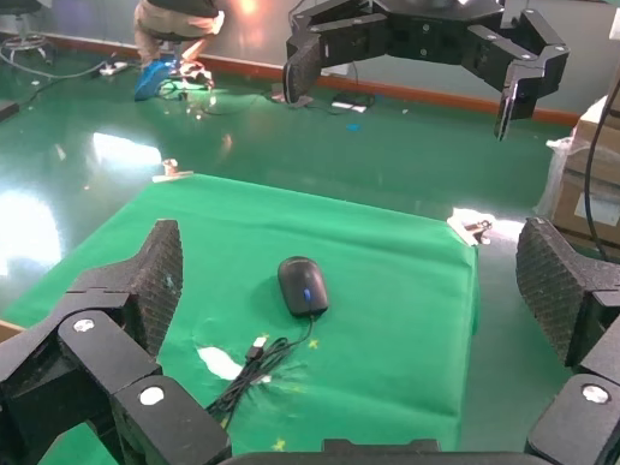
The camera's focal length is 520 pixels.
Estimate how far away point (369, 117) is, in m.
3.017
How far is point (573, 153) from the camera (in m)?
1.840
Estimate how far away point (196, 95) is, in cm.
322.6
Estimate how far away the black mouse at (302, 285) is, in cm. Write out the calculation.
Real size ≈ 8.9 cm
Opposite edges: (293, 257), (314, 319)
Apparent size = √((314 − 293)² + (319 − 257)²) = 65 px
Distance from the camera = focal length × real size ÷ apparent size = 520 × 8.9 ÷ 65 = 71.2 cm
